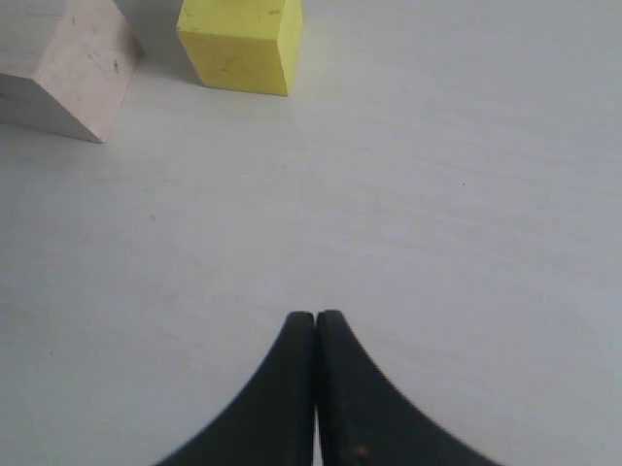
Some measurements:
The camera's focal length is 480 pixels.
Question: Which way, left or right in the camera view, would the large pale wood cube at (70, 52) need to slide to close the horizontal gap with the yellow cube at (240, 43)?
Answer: right

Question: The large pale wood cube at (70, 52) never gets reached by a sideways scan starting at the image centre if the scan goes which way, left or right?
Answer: right

